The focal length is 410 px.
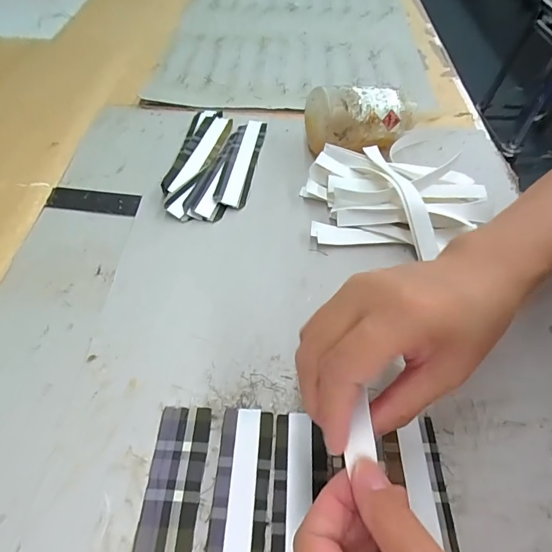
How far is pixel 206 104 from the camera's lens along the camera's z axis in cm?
49.5

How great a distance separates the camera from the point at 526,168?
57.73 inches

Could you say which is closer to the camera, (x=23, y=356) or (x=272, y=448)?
(x=272, y=448)

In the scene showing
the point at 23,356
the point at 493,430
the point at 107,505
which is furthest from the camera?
the point at 23,356

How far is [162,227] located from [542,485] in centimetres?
33.8

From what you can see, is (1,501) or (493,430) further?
(493,430)

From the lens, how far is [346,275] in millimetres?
338

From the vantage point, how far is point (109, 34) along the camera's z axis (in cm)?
60.8

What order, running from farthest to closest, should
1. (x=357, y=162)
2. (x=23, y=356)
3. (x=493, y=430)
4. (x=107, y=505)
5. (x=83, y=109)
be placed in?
(x=83, y=109) > (x=357, y=162) > (x=23, y=356) > (x=493, y=430) > (x=107, y=505)

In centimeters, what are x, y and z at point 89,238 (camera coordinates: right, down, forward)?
(-16.5, -3.3, 35.9)

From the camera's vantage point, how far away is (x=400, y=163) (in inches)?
15.75

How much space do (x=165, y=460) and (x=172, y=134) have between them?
34.5 centimetres

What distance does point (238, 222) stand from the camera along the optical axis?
1.245 ft

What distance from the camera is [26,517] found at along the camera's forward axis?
229 mm

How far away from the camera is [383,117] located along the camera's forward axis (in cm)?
40.7

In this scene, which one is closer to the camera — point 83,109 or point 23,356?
point 23,356

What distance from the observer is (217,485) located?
0.789ft

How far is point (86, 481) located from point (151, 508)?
4.4cm

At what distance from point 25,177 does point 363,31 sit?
57.2 cm

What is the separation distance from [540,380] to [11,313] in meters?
0.39

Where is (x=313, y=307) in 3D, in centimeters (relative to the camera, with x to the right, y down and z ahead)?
(2.9, 2.4, 32.0)

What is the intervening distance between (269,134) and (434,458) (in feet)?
1.17

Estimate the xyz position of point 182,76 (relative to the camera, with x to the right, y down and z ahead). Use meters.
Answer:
(-0.123, -0.261, 0.532)
